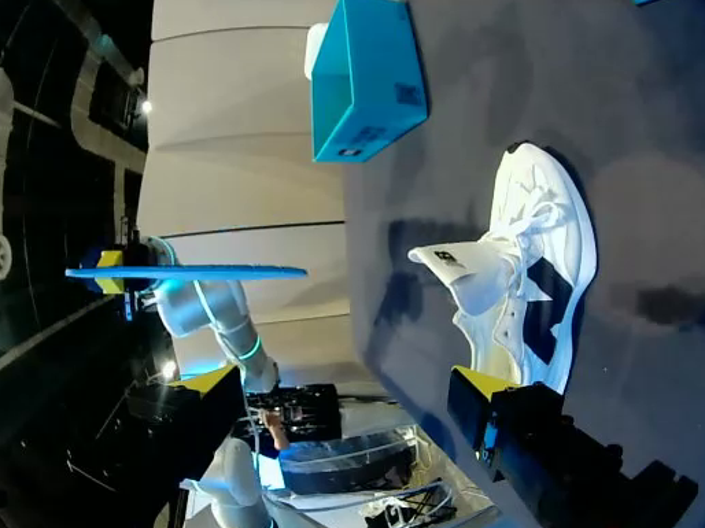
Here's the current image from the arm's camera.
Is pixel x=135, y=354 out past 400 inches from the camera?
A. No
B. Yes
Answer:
A.
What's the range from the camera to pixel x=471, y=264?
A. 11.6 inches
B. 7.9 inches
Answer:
B.
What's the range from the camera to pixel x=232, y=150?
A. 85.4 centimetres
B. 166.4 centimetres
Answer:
B.
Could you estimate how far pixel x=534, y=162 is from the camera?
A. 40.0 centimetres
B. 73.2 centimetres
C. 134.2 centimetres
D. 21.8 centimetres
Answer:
D.
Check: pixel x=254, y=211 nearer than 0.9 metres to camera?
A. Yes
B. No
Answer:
B.
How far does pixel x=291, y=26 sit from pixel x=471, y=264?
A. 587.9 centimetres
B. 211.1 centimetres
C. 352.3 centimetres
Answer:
B.
